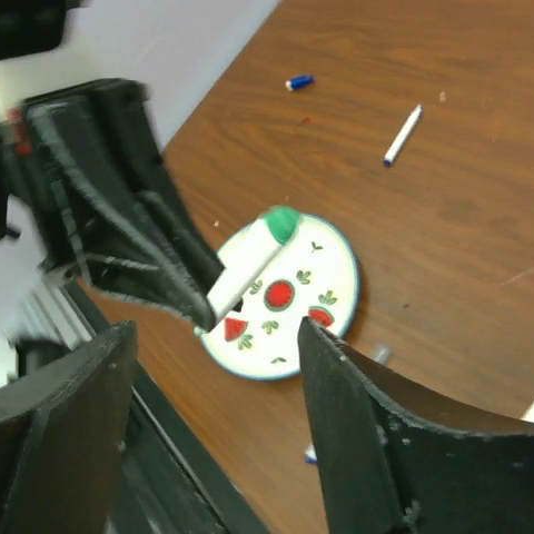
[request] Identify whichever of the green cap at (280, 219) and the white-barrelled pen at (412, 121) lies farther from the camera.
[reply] It's the white-barrelled pen.
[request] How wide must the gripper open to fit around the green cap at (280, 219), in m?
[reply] Roughly 0.011 m.
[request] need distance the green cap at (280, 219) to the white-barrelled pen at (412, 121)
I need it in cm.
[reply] Roughly 45.2 cm.
